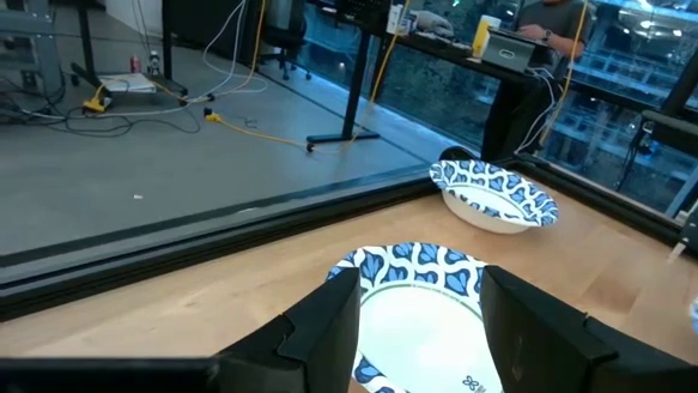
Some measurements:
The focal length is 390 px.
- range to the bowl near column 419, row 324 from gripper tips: 0.227 m
